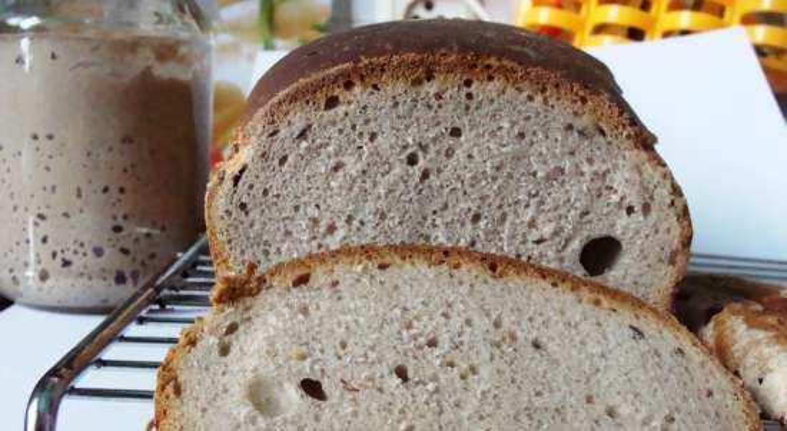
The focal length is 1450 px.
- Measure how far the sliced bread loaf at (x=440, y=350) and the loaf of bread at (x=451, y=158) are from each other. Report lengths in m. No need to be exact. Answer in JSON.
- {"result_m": 0.07}
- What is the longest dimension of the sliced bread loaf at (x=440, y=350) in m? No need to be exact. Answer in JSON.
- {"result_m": 0.12}
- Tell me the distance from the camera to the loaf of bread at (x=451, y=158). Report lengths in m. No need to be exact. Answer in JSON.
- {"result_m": 0.37}
